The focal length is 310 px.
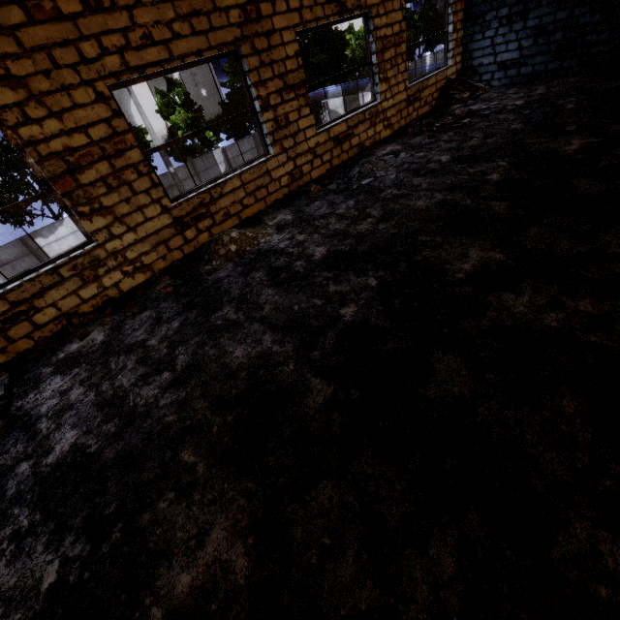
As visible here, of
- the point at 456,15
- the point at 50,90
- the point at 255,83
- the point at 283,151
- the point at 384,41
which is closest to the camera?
the point at 50,90

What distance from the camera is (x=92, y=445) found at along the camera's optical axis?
140 inches

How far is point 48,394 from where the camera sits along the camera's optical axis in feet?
14.7

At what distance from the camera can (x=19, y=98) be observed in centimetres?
461

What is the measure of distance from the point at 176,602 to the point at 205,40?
27.2 feet

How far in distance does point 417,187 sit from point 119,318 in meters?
6.49

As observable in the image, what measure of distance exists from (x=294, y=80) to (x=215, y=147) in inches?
866

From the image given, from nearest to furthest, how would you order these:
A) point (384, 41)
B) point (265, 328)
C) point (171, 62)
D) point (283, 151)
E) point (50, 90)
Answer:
point (265, 328) < point (50, 90) < point (171, 62) < point (283, 151) < point (384, 41)

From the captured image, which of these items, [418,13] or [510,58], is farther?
[418,13]

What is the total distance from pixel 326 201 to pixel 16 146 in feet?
18.3

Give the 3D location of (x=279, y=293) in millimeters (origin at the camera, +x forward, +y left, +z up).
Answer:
(4941, 486, 270)

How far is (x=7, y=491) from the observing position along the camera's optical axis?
3375 mm

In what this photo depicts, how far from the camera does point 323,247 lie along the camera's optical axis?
18.7 feet

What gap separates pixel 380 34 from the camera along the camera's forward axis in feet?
29.0

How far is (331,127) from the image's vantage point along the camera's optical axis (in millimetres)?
8727

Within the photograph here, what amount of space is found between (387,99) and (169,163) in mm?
13051

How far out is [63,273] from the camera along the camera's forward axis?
5629 mm

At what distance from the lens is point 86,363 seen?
190 inches

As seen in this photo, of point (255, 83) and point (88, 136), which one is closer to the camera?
point (88, 136)

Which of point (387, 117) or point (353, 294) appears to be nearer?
point (353, 294)

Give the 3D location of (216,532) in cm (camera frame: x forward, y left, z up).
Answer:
(253, 76, -182)

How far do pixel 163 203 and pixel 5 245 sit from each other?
60.0 ft

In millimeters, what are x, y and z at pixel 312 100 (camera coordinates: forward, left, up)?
(21656, -169, 14652)
